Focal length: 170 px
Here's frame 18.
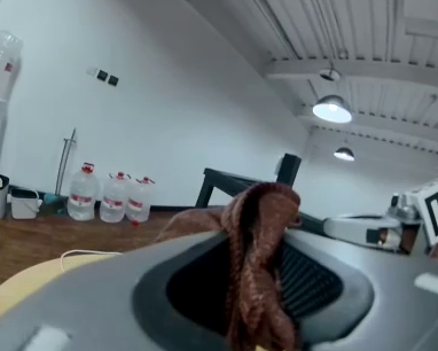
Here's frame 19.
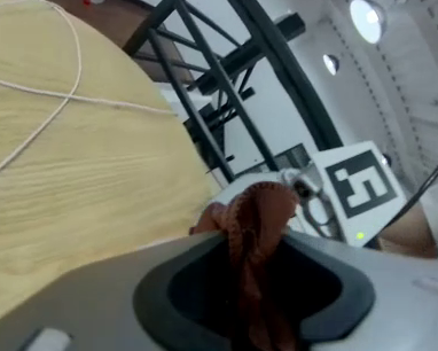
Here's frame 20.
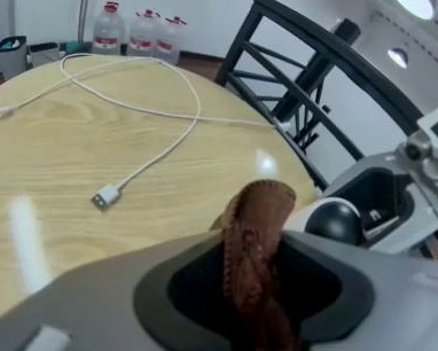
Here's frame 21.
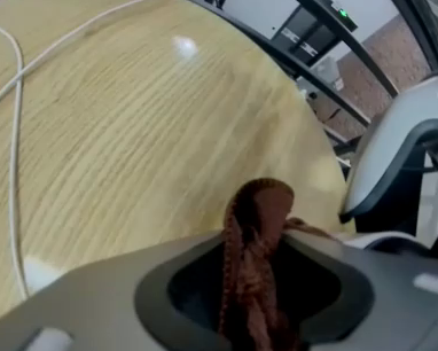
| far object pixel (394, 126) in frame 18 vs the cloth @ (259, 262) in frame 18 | pixel (394, 126) in frame 18 |
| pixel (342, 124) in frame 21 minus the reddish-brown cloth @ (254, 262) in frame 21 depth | 2.64 metres |
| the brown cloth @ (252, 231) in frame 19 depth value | 0.09 metres |
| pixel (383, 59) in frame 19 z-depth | 1.70 metres |
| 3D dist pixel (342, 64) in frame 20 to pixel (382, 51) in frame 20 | 4.05 metres |
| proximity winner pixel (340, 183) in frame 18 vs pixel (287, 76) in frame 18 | pixel (287, 76) in frame 18 |
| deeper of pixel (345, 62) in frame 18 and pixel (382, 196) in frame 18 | pixel (382, 196) in frame 18 |
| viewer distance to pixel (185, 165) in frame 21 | 0.12 metres |
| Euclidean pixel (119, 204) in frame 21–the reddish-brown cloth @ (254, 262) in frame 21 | 0.08 metres |
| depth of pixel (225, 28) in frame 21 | 0.16 metres |
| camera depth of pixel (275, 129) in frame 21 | 0.16 metres |
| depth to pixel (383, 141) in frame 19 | 3.06 metres |
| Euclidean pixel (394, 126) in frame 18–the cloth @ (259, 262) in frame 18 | 3.65 metres |
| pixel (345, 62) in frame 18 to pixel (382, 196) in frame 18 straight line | 3.12 metres |
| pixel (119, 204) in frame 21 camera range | 0.10 metres |
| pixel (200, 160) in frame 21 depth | 0.12 metres |
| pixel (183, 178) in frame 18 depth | 2.21 metres |
